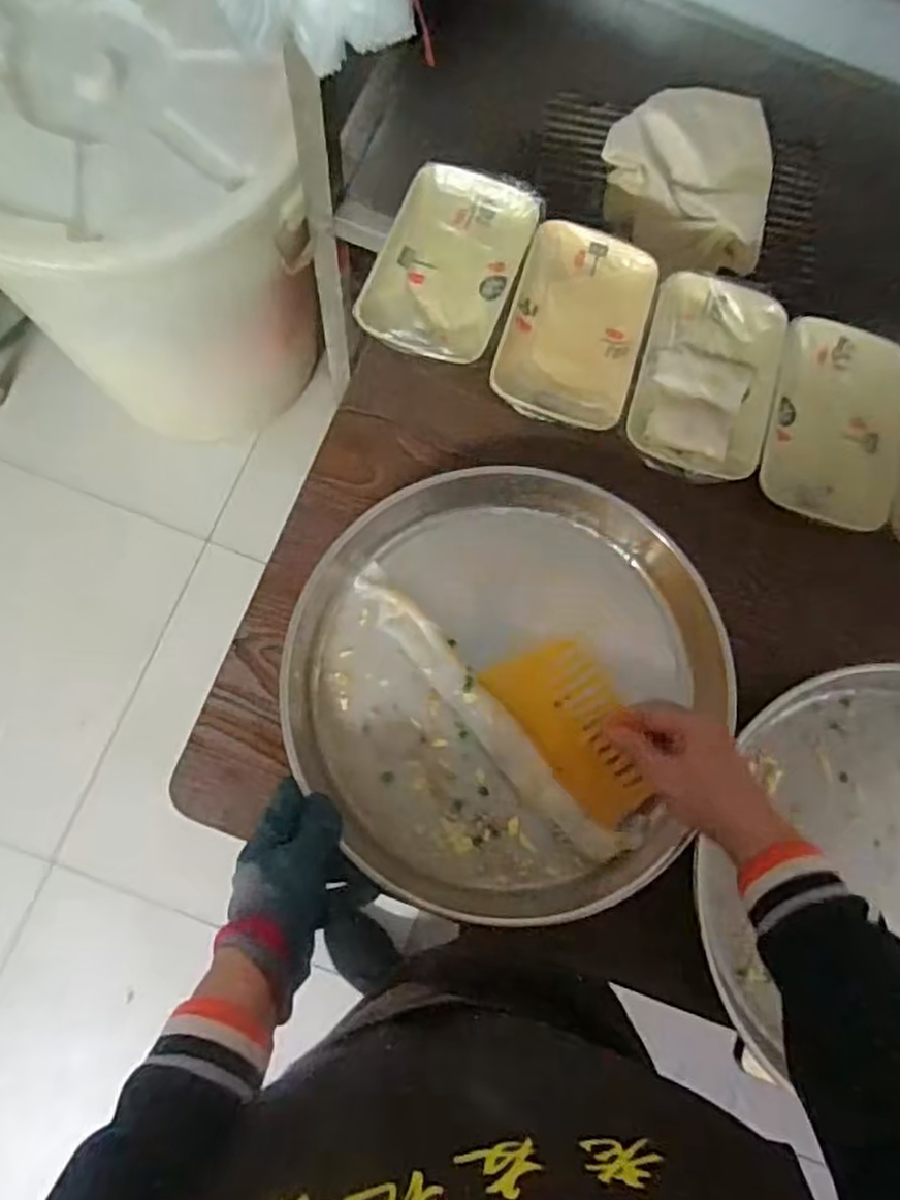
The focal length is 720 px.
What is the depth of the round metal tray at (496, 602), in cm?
59.5
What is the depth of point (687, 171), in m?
0.787
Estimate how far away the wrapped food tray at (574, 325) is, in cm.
65.9
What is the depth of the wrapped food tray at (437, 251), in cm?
65.4
